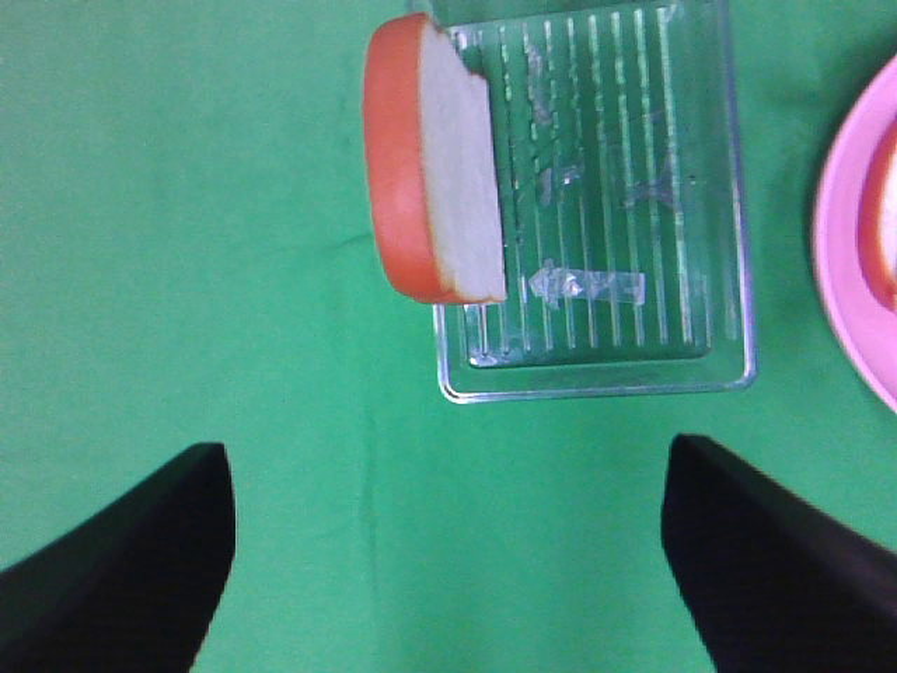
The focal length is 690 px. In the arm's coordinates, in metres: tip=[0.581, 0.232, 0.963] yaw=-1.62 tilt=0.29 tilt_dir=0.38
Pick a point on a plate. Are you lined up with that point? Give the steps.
Plate: at (864, 325)
Spot straight below the gripper: (493, 325)
Error right in the picture ≈ 0.166 m
Error up in the picture ≈ 0.008 m
Picture right, in the arm's axes = (cos(yaw), sin(yaw)) = (cos(-1.62), sin(-1.62)) = (-0.049, -0.999)
Picture up, in the arm's axes = (-sin(yaw), cos(yaw)) = (0.999, -0.049)
Move = error right * picture right + error up * picture up = 0.166 * (-0.049, -0.999) + 0.008 * (0.999, -0.049) = (0.000, -0.166) m
New position = tip + move = (0.581, 0.232) + (0.000, -0.166) = (0.581, 0.066) m
Distance to move = sqrt(0.000^2 + (-0.166)^2) = 0.166 m
Lined up (within 0.02 m)? 0.166 >= 0.02, so no
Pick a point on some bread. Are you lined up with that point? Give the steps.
Bread: at (428, 132)
Spot straight below the gripper: (493, 325)
Error right in the picture ≈ -0.018 m
Error up in the picture ≈ 0.076 m
Picture right, in the arm's axes = (cos(yaw), sin(yaw)) = (cos(-1.62), sin(-1.62)) = (-0.049, -0.999)
Picture up, in the arm's axes = (-sin(yaw), cos(yaw)) = (0.999, -0.049)
Move = error right * picture right + error up * picture up = -0.018 * (-0.049, -0.999) + 0.076 * (0.999, -0.049) = (0.077, 0.014) m
New position = tip + move = (0.581, 0.232) + (0.077, 0.014) = (0.658, 0.246) m
Distance to move = sqrt(0.077^2 + 0.014^2) = 0.078 m
Lined up (within 0.02 m)? 0.078 >= 0.02, so no
